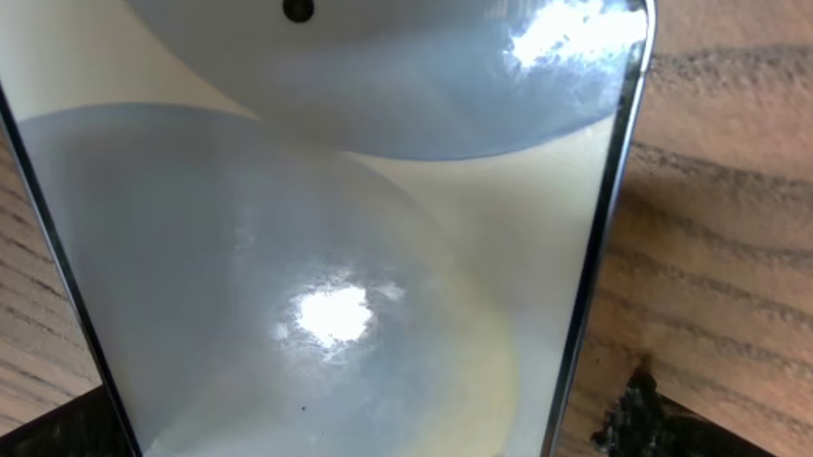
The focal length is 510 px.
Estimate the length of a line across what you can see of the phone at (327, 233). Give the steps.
Physical size ≈ 8.0 cm
Edges: (47, 236), (606, 231)
Size in pixels = √((606 − 47)² + (236 − 231)²) = 559 px
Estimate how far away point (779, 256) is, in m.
0.077
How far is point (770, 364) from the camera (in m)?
0.088
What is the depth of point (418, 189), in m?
0.068
